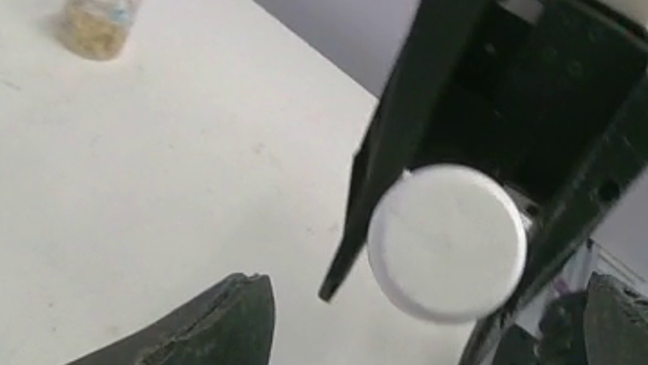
<question>The white cap: still ahead of the fingertips after they advance 2 cm in the direction they face?</question>
<answer>yes</answer>
